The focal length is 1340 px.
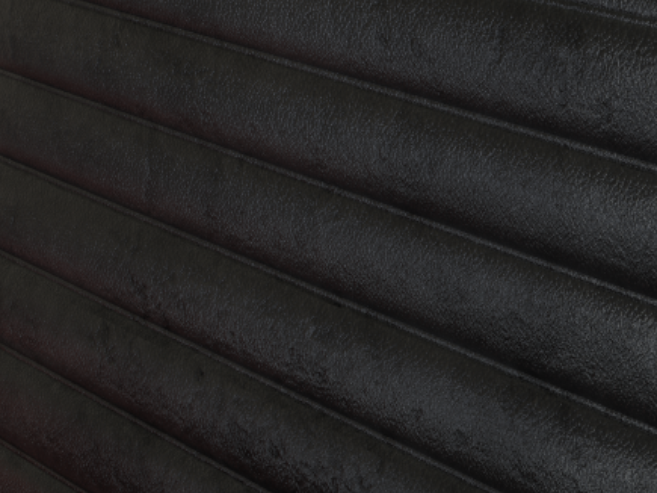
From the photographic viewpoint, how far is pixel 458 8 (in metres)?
0.51

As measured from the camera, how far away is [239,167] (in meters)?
0.62

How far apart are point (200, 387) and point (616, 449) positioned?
224mm

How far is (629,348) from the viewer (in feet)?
1.65

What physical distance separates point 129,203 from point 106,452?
131 millimetres

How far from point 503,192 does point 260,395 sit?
0.59ft

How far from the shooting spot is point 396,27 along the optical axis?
20.8 inches

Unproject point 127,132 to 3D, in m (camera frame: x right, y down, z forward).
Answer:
(-0.10, -0.06, 0.67)

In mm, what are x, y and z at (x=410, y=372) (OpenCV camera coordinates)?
(35, 54, 577)

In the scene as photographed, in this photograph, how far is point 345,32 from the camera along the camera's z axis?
547 mm

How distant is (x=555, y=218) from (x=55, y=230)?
1.04ft

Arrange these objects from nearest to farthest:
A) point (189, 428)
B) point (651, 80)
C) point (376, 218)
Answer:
point (651, 80) → point (376, 218) → point (189, 428)

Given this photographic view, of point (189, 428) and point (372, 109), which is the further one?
point (189, 428)

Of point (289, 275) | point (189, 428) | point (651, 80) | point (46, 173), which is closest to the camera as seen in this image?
point (651, 80)

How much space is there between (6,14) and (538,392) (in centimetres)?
35

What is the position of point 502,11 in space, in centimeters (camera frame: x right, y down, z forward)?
(7, -9, 50)

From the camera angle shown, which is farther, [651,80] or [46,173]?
[46,173]

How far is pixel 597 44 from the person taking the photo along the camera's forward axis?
0.47 metres

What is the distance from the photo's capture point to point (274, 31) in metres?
0.58

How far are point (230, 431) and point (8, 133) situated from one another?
214 millimetres

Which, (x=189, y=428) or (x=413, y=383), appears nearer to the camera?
(x=413, y=383)

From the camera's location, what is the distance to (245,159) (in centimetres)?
62

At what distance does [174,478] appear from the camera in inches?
26.5
